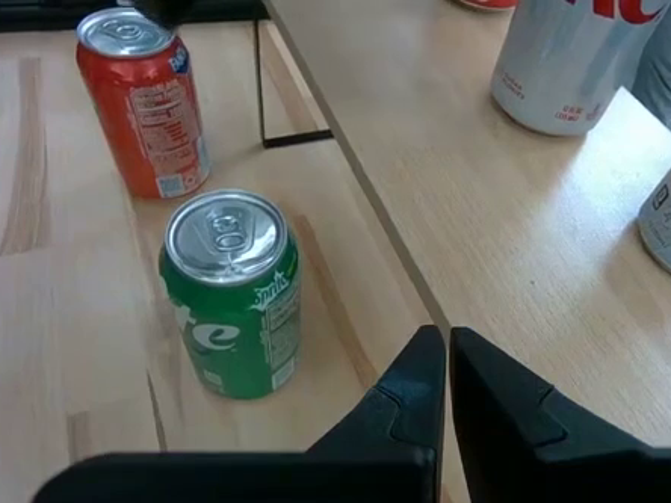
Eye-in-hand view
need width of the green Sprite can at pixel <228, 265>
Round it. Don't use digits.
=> six centimetres
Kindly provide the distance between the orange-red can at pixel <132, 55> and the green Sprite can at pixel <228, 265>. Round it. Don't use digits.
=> seventeen centimetres
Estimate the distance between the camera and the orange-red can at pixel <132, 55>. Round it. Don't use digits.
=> twenty-nine centimetres
